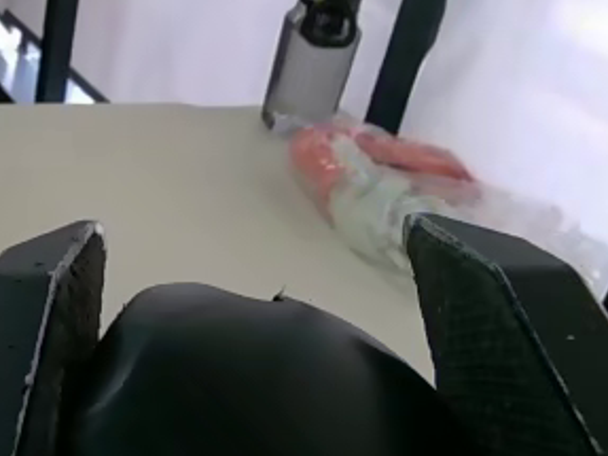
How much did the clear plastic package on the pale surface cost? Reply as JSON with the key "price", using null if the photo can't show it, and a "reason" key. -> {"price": null, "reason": "The photo shows no price, so the cost can't be told from it."}
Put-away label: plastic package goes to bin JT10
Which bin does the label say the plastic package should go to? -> The label says the plastic package should go to bin JT10.
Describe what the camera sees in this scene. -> Two dark gripper fingers frame the lower left and right of the view, with a smooth, rounded black object between them. Behind it is a pale, flat surface with a clear plastic package holding something reddish-orange and whitish. A grey metallic piece and dark bars stand at the back against a bright, pale background.
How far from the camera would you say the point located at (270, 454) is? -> The point located at (270, 454) has a depth from the camera of 68 mm.
